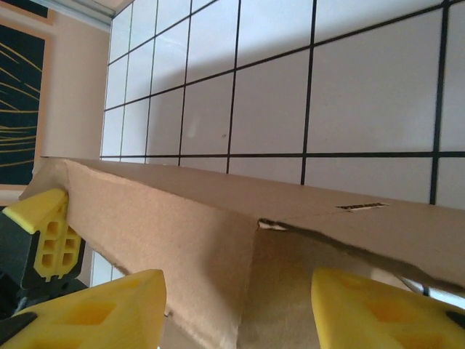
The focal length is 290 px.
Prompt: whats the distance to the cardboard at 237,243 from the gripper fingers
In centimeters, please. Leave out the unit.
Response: 1.3

